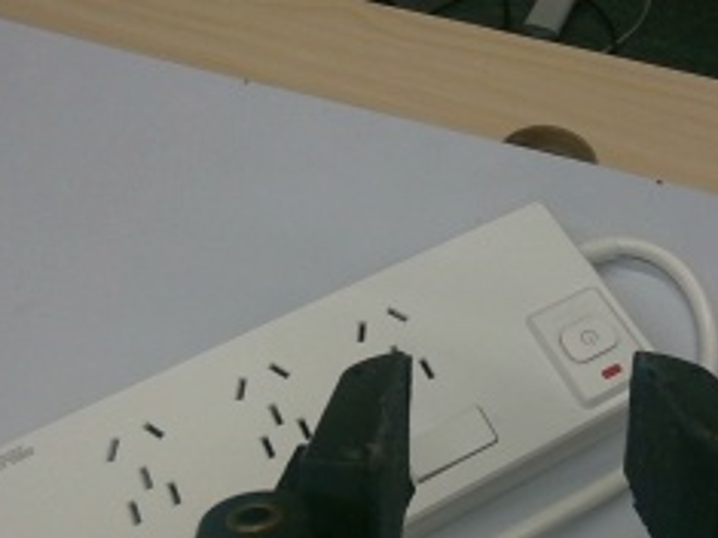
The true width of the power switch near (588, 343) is three centimetres.
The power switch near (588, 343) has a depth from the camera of twenty-two centimetres.
